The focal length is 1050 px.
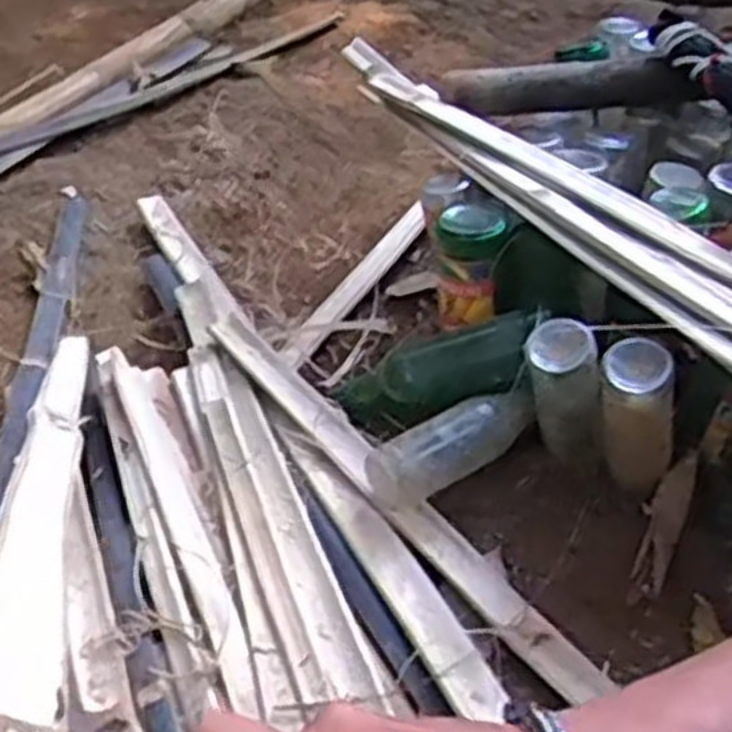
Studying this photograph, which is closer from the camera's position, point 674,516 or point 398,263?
point 674,516

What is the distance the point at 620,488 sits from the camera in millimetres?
966

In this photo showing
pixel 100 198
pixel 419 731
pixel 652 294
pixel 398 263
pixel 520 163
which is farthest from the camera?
pixel 100 198

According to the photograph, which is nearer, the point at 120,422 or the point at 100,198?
the point at 120,422

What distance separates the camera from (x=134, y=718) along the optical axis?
857mm

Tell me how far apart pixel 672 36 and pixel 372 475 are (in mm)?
610

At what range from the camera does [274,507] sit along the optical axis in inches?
38.62

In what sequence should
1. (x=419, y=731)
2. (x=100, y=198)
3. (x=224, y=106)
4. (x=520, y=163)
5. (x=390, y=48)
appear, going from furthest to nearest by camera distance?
(x=390, y=48), (x=224, y=106), (x=100, y=198), (x=520, y=163), (x=419, y=731)

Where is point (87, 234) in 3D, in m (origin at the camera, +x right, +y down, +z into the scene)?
(-0.371, -0.177, 1.413)

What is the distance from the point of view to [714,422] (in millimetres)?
946

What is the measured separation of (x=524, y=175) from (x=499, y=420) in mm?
247

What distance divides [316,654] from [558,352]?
12.34 inches

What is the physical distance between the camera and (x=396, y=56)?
1.879 metres

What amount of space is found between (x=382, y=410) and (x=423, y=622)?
24.3 centimetres

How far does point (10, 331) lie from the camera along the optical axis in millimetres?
1256

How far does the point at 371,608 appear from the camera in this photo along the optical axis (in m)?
0.896

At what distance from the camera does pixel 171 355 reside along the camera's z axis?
1.186 metres

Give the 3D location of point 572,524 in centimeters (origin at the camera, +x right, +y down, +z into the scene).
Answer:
(18.3, 13.9, 94.0)

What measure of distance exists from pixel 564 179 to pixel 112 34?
4.630 feet

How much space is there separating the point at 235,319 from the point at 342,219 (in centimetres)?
31.7

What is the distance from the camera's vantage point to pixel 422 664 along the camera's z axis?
0.850 m

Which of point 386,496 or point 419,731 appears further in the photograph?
point 386,496

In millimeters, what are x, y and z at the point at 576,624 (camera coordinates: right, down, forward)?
(176, 214, 894)
